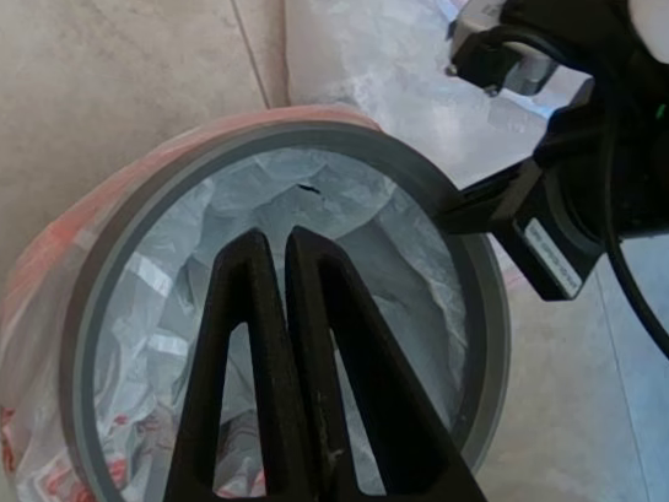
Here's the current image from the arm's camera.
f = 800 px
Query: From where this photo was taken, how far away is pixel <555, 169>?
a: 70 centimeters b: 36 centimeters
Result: b
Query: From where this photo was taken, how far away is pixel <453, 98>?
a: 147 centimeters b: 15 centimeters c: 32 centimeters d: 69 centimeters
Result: d
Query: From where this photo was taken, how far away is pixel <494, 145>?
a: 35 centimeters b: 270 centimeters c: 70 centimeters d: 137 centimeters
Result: c
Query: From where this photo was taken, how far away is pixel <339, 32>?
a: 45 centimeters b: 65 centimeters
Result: b
